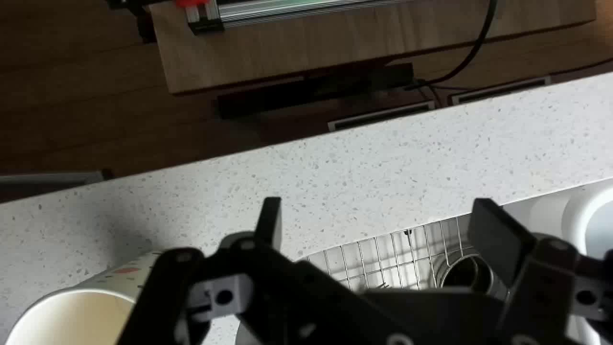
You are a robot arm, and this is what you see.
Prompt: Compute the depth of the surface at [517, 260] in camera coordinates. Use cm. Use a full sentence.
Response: Looking through the camera, the surface at [517, 260] is about 12.5 cm away.

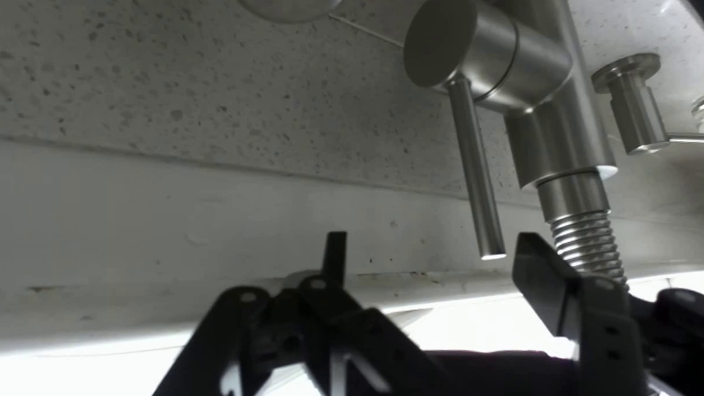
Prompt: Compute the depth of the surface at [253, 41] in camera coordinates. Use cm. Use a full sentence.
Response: Looking through the camera, the surface at [253, 41] is about 20.5 cm away.

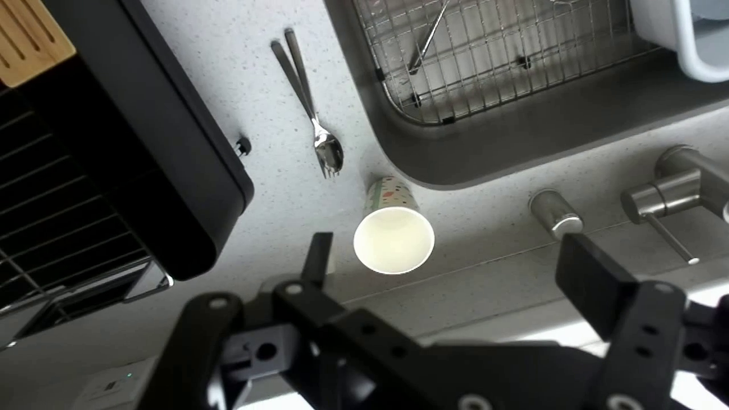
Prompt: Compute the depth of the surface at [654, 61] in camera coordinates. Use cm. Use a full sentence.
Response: Looking through the camera, the surface at [654, 61] is about 67.7 cm away.

